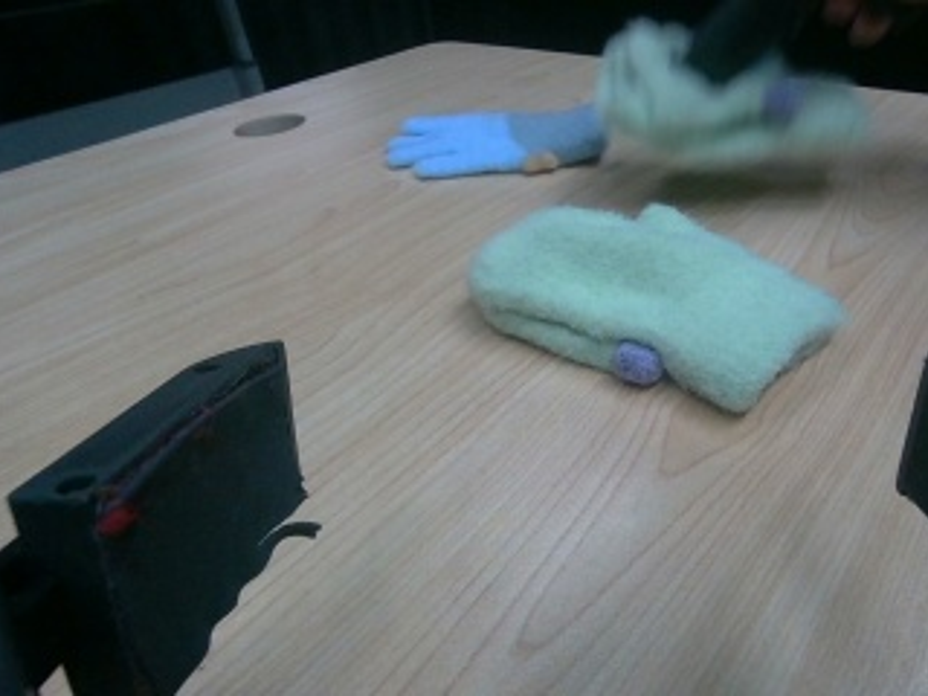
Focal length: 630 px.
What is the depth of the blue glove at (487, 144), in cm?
36.7
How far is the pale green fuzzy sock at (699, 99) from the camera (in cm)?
26.9
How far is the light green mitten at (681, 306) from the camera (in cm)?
20.8
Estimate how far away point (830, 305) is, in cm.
19.6
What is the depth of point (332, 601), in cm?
14.3
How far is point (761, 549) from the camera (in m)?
0.146
